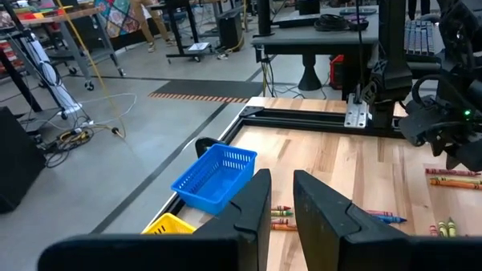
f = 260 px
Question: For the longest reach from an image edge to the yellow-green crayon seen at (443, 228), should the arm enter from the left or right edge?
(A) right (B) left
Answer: (B)

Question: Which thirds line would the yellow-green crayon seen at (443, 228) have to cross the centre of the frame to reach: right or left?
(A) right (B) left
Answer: (B)

